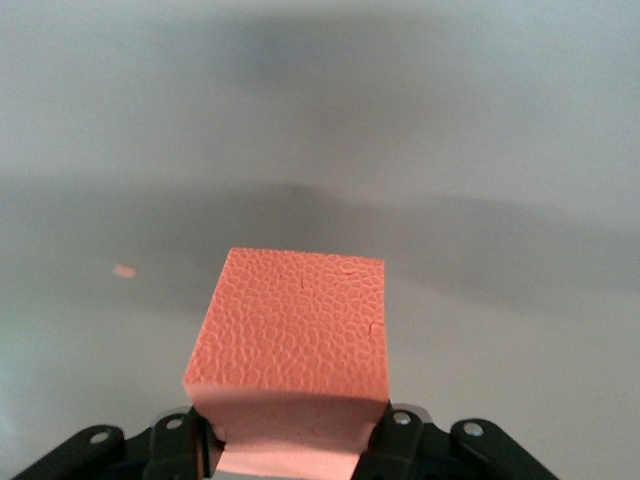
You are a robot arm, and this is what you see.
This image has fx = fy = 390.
Which is further into the scene, the spot at pixel x=145, y=397 or the orange block at x=292, y=345?
1: the orange block at x=292, y=345
2: the spot at pixel x=145, y=397
2

Does the spot at pixel x=87, y=112 or the spot at pixel x=224, y=451 sit farther from the camera?
1: the spot at pixel x=87, y=112
2: the spot at pixel x=224, y=451
1

depth from camera for the spot at pixel x=196, y=193
1: 17.6 centimetres
2: 28.4 centimetres
3: 10.9 centimetres
4: 45.8 centimetres
2

Find which of the spot at pixel x=214, y=280 and the spot at pixel x=247, y=133 lies farther from the camera.
1: the spot at pixel x=247, y=133
2: the spot at pixel x=214, y=280
2

The spot at pixel x=341, y=177: more than 13 centimetres from the lens or not?
1: Yes
2: No
1

